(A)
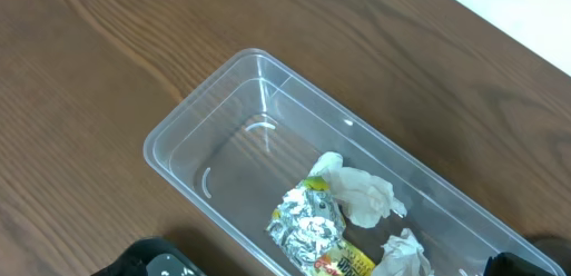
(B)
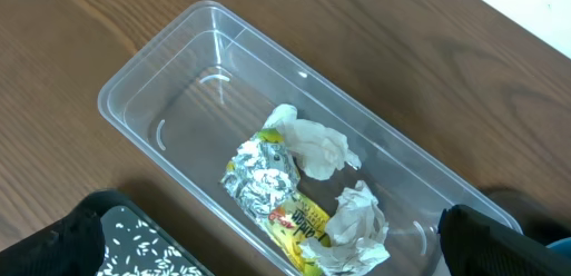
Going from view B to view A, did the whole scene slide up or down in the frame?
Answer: down
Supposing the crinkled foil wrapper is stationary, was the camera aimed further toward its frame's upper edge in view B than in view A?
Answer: no
